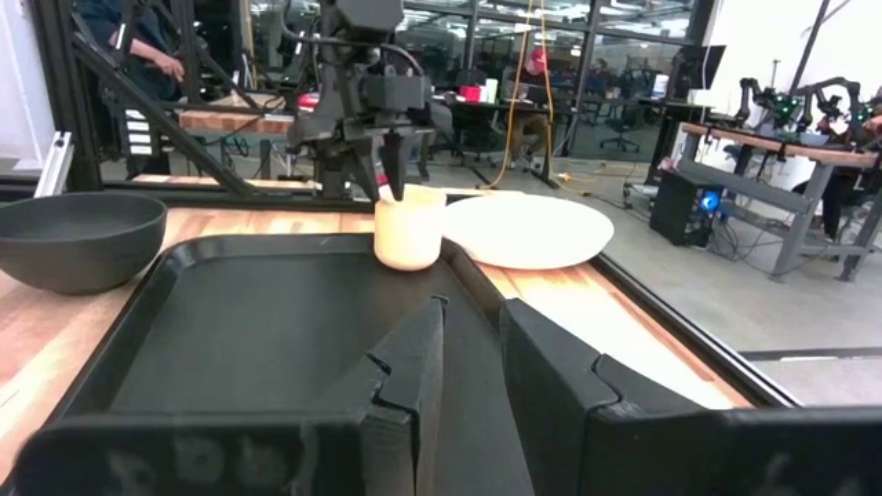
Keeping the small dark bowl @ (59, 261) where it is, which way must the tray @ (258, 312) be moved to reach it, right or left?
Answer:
left
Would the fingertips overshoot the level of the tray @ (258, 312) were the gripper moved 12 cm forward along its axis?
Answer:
nope
